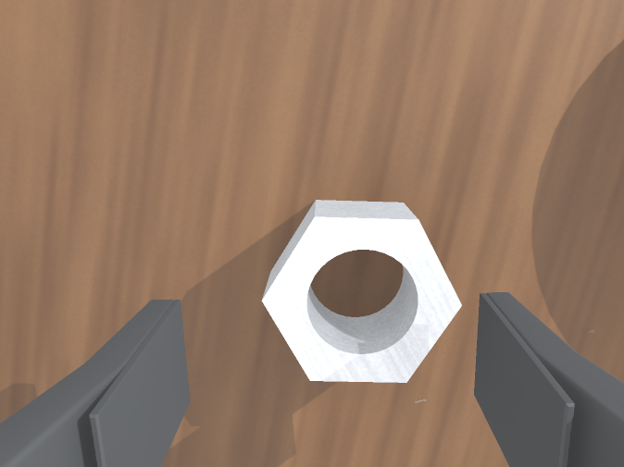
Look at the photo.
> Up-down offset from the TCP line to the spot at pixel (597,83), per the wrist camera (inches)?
up 2 inches
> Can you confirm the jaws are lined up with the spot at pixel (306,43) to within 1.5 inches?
no
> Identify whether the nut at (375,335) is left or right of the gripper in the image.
right
